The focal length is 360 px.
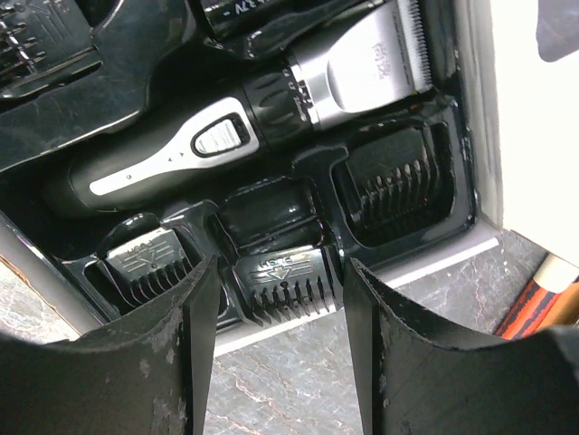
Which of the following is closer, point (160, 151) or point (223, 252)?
point (160, 151)

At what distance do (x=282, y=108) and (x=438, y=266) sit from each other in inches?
4.28

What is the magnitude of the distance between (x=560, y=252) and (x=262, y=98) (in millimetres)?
146

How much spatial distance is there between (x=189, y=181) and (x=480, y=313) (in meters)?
0.262

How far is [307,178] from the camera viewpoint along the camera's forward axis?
0.514 feet

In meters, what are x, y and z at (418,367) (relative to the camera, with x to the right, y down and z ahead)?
(0.025, 0.028, 0.066)

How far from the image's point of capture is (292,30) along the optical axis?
12.7 cm

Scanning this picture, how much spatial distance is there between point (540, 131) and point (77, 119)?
187 mm

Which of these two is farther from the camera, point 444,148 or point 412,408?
point 444,148

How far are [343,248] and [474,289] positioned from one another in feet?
0.540

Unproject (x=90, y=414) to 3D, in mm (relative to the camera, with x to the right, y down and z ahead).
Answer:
(-31, 31, 55)

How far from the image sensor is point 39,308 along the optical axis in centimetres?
23.0

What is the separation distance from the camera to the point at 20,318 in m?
0.232

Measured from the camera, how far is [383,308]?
9.3 centimetres

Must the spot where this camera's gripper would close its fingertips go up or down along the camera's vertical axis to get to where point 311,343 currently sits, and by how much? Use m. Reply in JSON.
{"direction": "down", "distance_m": 0.079}

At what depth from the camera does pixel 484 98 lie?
143 mm

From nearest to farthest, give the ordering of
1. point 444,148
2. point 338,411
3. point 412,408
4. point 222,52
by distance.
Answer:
point 412,408
point 222,52
point 444,148
point 338,411

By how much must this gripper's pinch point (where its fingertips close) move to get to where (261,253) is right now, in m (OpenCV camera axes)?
(-0.010, -0.004, 0.017)

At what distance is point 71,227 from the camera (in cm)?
16.3

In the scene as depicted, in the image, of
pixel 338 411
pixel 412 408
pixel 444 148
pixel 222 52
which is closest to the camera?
pixel 412 408

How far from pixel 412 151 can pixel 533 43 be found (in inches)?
2.28

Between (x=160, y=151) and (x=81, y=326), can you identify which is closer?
(x=160, y=151)

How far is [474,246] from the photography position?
0.174 meters

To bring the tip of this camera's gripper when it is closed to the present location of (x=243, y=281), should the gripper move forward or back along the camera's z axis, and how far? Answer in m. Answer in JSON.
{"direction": "forward", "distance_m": 0.022}

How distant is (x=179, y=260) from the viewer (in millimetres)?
172

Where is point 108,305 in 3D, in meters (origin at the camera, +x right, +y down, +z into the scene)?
(-0.088, 0.043, 0.172)

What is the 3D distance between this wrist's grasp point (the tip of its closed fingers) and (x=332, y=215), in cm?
3.5
